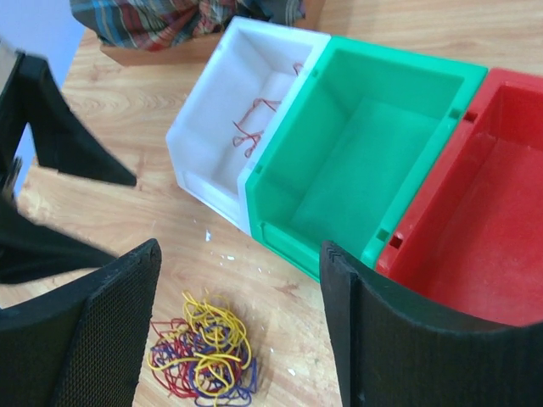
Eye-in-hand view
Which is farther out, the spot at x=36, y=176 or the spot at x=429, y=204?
the spot at x=36, y=176
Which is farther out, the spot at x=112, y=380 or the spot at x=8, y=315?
the spot at x=112, y=380
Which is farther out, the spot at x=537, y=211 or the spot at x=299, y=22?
the spot at x=299, y=22
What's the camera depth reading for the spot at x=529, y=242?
around 25.9cm
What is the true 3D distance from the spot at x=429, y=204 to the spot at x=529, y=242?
around 9.3cm
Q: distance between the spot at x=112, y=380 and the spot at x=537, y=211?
around 28.5cm
